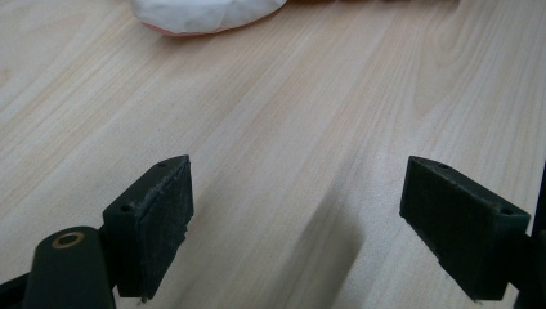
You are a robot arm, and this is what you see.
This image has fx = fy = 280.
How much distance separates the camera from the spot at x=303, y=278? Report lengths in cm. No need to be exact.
11 centimetres.
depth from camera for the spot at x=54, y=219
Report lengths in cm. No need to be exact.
10 centimetres.
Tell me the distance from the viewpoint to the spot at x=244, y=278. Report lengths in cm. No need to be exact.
11 centimetres.
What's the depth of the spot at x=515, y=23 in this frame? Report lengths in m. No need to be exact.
0.18 metres.
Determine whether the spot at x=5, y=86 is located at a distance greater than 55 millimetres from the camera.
Yes.
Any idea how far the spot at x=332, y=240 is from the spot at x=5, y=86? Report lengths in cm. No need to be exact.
15 centimetres.
